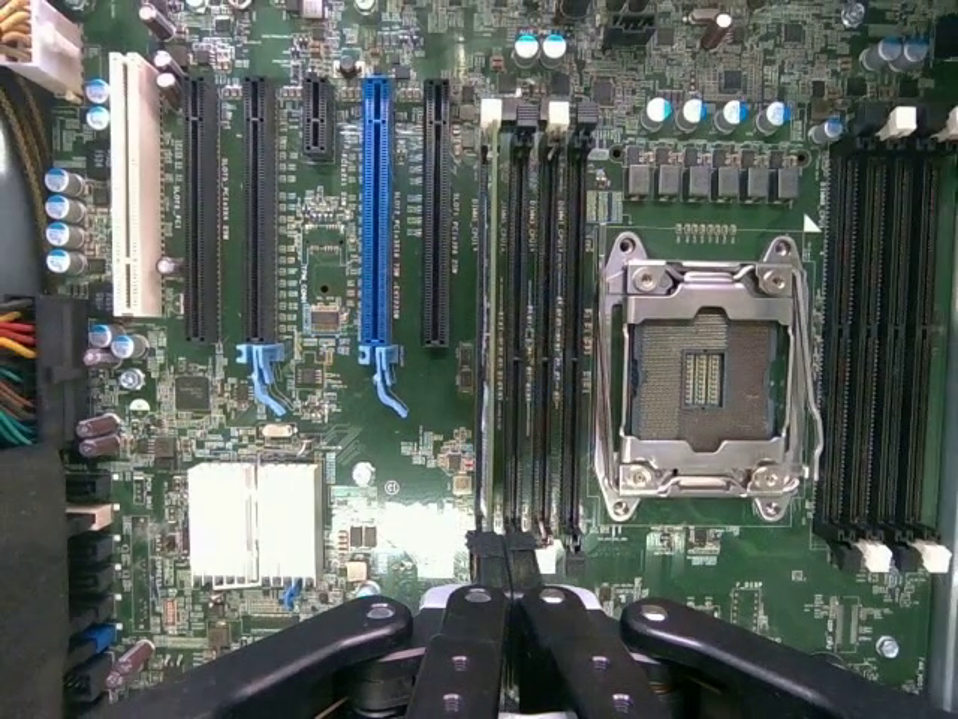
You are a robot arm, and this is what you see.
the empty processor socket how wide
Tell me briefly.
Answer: Best guess: 49 millimetres.
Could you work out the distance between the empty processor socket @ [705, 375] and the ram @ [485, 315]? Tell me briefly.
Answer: Straight line: 81 millimetres.
